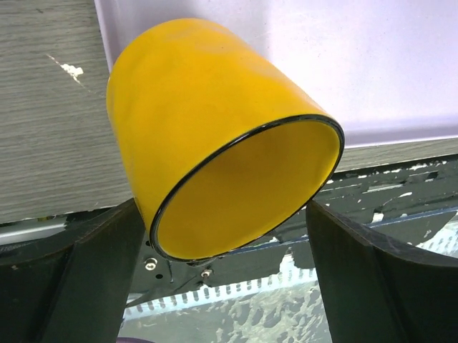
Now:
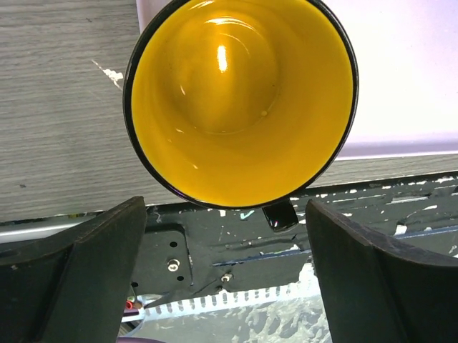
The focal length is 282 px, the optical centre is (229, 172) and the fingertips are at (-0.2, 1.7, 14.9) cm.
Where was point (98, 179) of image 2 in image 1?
[65, 180]
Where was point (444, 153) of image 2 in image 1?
[418, 141]
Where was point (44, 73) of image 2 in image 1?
out of view
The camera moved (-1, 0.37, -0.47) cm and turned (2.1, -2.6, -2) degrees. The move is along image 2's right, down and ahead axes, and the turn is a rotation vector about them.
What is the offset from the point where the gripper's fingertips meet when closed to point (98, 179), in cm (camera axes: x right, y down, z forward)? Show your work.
In image 1: (65, 180)
Lens distortion: small
Corrected for the turn = (65, 180) rotated by (-2.1, 2.6, 2) degrees = (81, 185)
Parallax in x = 81 - 98 = -17 px
Pixels from centre = 81 - 229 = -148 px
Depth = (focal length * move right - pixels from centre * move ahead) / parallax = (282 * (-1) - (-148) * (-0.47)) / (-17) = (-282 - 69.56) / (-17) = -351.56 / (-17) = 20.7 cm
Right of the camera = (x - centre x) * depth / focal length = (98 - 229) * 20.7 / 282 = -9.6 cm
Down from the camera = (y - centre y) * depth / focal length = (179 - 172) * 20.7 / 282 = 0.5 cm
Offset = (right, down, depth) - fingertips = (-9.6, 0.5, 20.7) - (-0.2, 1.7, 14.9) = (-9.4, -1.2, 5.8) cm
Would closing now pinch that exact spot? no
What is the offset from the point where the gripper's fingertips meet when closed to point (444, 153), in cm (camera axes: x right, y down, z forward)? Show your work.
In image 1: (418, 141)
Lens distortion: small
Corrected for the turn = (418, 141) rotated by (-2.1, 2.6, 2) degrees = (437, 158)
Parallax in x = 437 - 444 = -7 px, too small to triangulate
Depth by eye ≈ 22.4 cm
Right of the camera ≈ 17.4 cm
Down from the camera ≈ -1.5 cm
Offset = (right, down, depth) - fingertips = (17.4, -1.5, 22.4) - (-0.2, 1.7, 14.9) = (17.6, -3.2, 7.5) cm
Would closing now pinch that exact spot? no
